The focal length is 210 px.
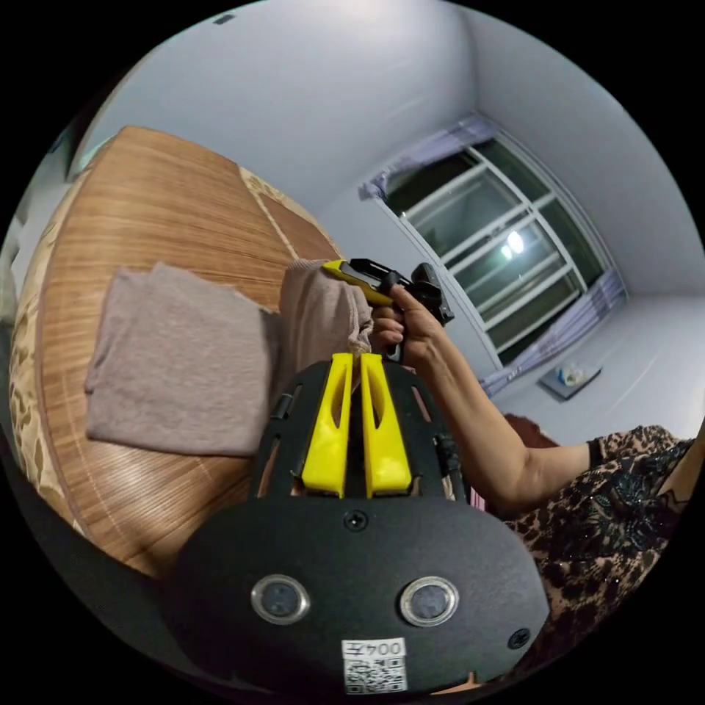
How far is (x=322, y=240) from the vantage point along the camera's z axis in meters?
1.378

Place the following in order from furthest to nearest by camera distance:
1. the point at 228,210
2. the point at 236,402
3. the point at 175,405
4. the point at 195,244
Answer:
the point at 228,210
the point at 195,244
the point at 236,402
the point at 175,405

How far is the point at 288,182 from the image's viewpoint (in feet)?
5.685

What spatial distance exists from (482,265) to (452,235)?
0.541m

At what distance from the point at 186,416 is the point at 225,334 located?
0.171 metres

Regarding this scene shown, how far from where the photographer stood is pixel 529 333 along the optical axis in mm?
2045

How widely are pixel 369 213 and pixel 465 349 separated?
212.1 cm

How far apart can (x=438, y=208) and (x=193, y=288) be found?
2953 millimetres

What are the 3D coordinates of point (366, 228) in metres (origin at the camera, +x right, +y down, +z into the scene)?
(0.150, -1.700, 2.383)

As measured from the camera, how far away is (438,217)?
2182 mm

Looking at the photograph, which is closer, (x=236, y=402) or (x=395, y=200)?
(x=236, y=402)

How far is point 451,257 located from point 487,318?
34.36 inches

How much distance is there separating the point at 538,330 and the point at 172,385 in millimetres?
3145

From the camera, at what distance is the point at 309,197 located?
2121mm

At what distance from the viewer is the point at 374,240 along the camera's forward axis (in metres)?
2.386

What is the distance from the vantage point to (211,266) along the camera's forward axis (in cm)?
39.7

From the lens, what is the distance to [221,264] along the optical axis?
0.429 meters

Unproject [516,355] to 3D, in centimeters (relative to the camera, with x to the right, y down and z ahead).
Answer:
(207.0, -4.0, 217.0)

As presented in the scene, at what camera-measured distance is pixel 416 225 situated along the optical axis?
2.308 meters

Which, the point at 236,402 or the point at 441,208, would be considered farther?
the point at 441,208

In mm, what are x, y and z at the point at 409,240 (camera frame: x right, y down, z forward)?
(671, -1446, 2245)

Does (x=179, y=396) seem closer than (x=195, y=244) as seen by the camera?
Yes

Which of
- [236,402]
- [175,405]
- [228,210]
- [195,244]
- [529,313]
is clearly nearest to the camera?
[175,405]
